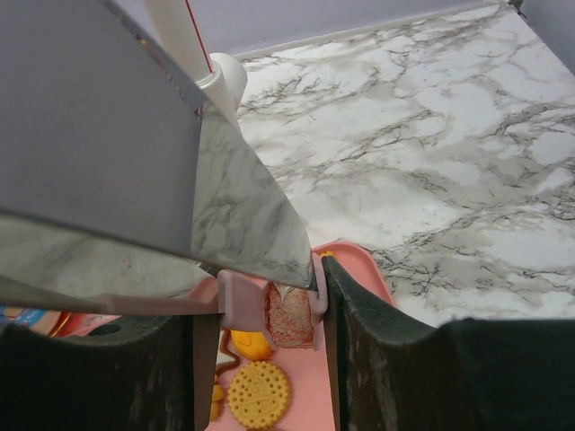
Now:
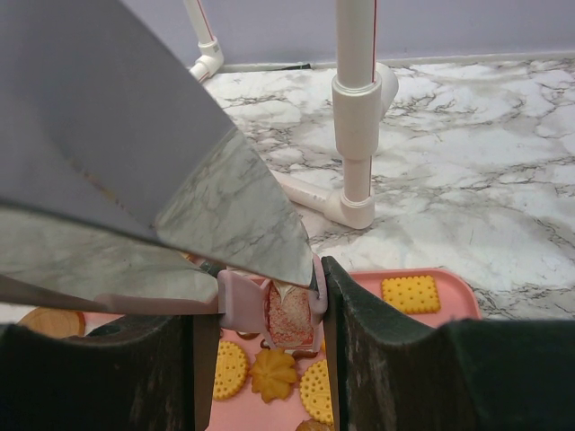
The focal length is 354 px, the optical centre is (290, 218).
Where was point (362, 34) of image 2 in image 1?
[180, 26]
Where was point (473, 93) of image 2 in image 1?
[334, 70]
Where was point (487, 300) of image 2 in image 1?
[385, 258]
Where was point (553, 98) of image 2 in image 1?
[402, 61]
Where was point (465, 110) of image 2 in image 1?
[330, 87]
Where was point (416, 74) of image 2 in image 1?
[279, 61]
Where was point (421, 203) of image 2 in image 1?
[309, 183]
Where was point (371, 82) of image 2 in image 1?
[209, 74]
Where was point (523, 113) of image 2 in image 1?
[380, 79]
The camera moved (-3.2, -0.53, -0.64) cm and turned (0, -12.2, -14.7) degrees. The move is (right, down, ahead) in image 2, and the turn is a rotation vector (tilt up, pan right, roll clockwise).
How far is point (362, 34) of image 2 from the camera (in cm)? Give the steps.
Match in image 1: (180, 26)
Lens distortion: small
Corrected for the turn = (180, 26) rotated by (0, 12.2, 14.7) degrees = (308, 20)
Disparity in x = 308 − 362 = -54 px
Pixels from centre = 308 − 290 = 18 px
Depth = (focal length × move right − pixels from centre × move ahead) ÷ disparity = (354 × (-3.2) − 18 × (-0.64)) ÷ (-54) = (-1132.8 − (-11.52)) ÷ (-54) = -1121.28 ÷ (-54) = 20.8 cm
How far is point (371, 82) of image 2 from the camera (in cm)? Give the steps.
Match in image 1: (209, 74)
Lens distortion: small
Corrected for the turn = (209, 74) rotated by (0, 12.2, 14.7) degrees = (323, 70)
Disparity in x = 323 − 371 = -48 px
Pixels from centre = 323 − 290 = 33 px
Depth = (focal length × move right − pixels from centre × move ahead) ÷ disparity = (354 × (-3.2) − 33 × (-0.64)) ÷ (-48) = (-1132.8 − (-21.12)) ÷ (-48) = -1111.68 ÷ (-48) = 23.2 cm
